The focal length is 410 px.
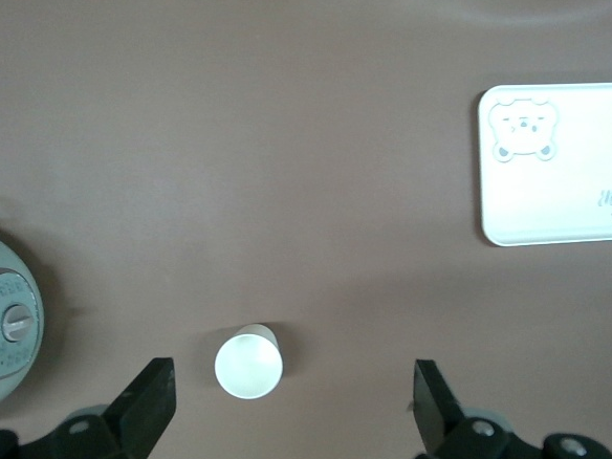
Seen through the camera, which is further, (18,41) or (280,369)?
(18,41)

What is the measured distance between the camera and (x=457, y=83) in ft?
1.815

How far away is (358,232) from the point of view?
55.5 centimetres

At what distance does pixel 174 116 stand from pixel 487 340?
1.742ft

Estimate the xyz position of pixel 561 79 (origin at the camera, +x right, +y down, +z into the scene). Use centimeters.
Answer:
(36.2, -21.3, 55.8)

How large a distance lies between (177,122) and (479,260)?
45.4cm

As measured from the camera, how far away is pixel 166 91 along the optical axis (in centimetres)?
53.9

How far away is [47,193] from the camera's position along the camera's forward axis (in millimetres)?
539

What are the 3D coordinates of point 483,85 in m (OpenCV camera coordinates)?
(0.248, -0.201, 0.554)

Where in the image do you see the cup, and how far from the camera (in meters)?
(247,363), 0.476 meters

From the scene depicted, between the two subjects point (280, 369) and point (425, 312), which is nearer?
point (280, 369)

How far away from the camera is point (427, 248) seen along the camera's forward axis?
560mm

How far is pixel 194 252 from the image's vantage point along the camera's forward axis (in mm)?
549

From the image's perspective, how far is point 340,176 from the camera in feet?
1.811

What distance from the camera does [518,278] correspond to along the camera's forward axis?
56.6 centimetres

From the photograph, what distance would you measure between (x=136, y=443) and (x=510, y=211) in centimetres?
56.0

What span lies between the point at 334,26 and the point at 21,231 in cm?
49.5
